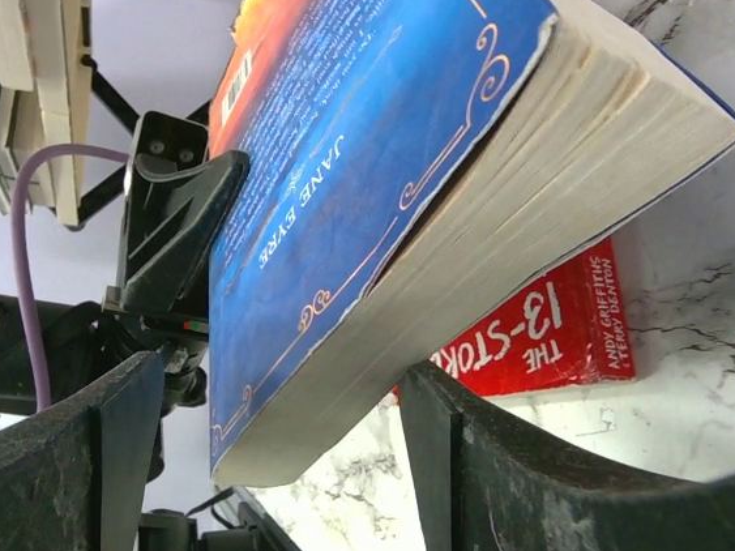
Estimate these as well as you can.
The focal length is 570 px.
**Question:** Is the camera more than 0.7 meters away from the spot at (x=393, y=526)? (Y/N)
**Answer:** N.

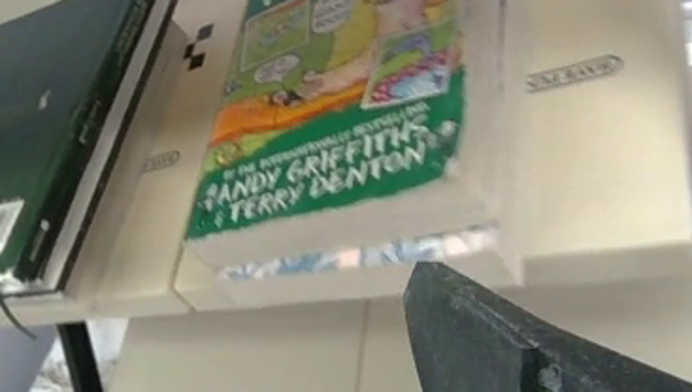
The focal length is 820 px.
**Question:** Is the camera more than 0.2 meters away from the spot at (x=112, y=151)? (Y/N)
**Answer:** Y.

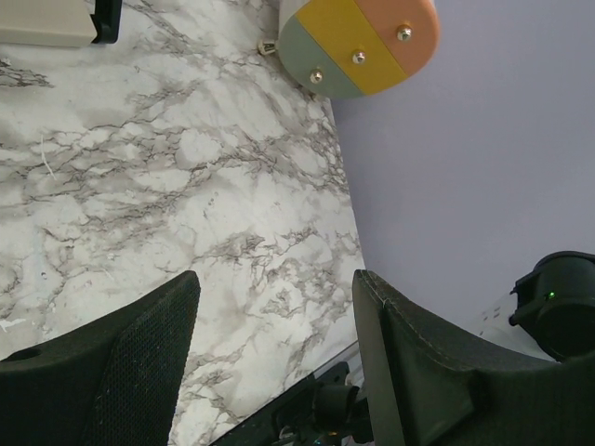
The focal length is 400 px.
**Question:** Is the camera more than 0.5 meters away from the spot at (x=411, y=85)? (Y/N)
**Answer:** Y.

